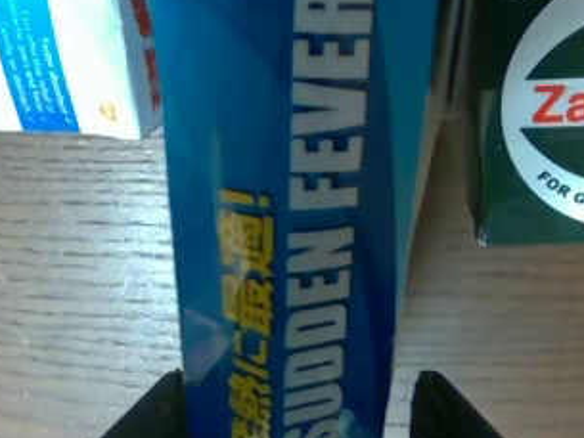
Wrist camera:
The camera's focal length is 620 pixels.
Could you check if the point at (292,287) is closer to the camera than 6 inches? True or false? true
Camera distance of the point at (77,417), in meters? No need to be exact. 0.22 meters
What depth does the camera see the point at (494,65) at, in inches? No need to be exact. 5 inches
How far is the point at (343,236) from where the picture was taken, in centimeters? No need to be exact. 6 centimeters
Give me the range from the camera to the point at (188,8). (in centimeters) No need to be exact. 5 centimeters
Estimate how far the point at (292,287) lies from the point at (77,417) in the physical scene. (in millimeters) 184 millimeters
